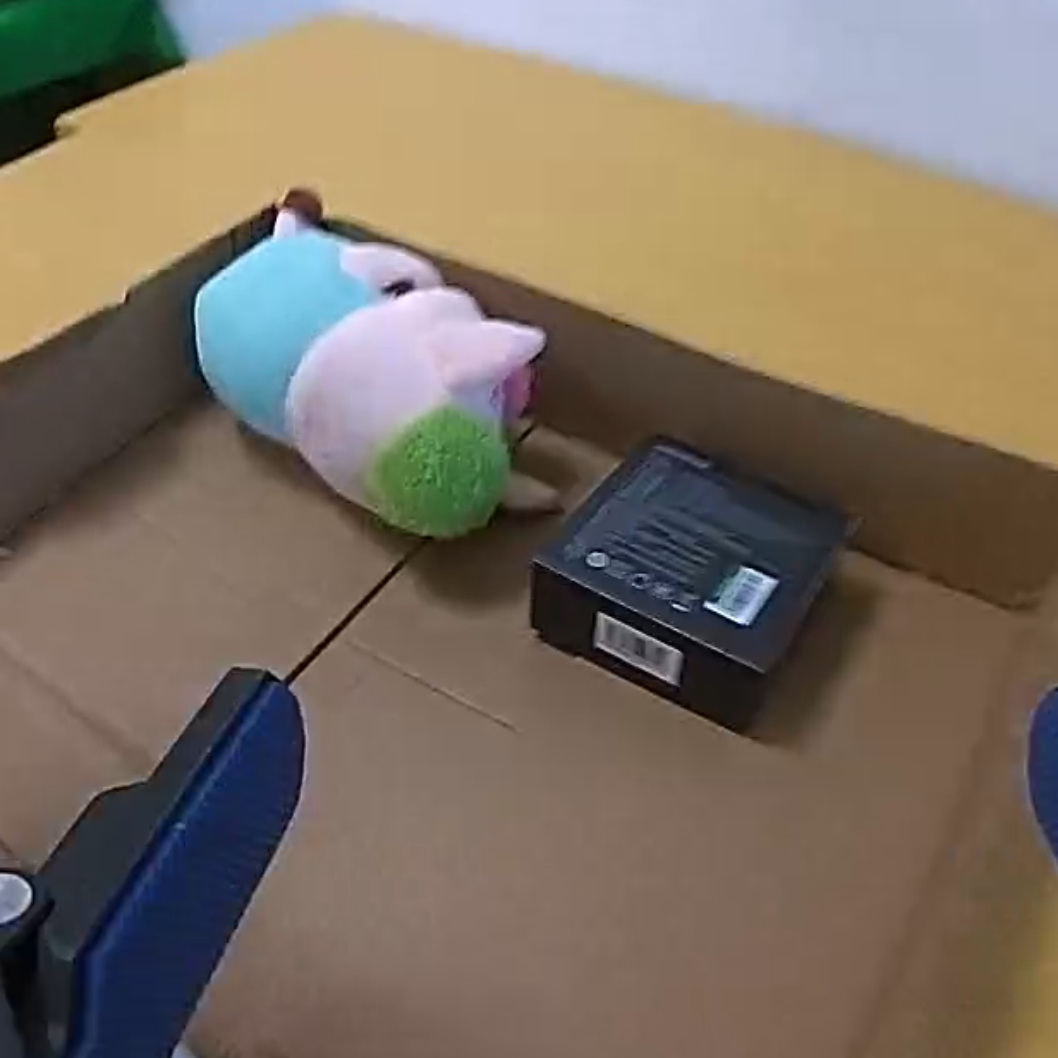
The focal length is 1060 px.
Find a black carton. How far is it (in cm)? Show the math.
Pixel: (691, 581)
Edge pixels: (566, 517), (805, 632)
Size in the image = sqrt((805 - 566)^2 + (632 - 517)^2) = 265 px
True size: about 10.9 cm
Distance from the camera = focal length * true size / size in the image = 1060 * 10.9 / 265 = 43.6 cm
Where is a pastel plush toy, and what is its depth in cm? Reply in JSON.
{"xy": [378, 401], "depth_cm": 42.6}
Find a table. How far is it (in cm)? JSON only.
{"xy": [825, 229], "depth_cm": 80.2}
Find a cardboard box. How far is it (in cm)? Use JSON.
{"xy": [464, 933], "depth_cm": 33.0}
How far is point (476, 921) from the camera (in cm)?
33.4
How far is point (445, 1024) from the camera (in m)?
0.300
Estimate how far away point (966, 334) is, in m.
0.702
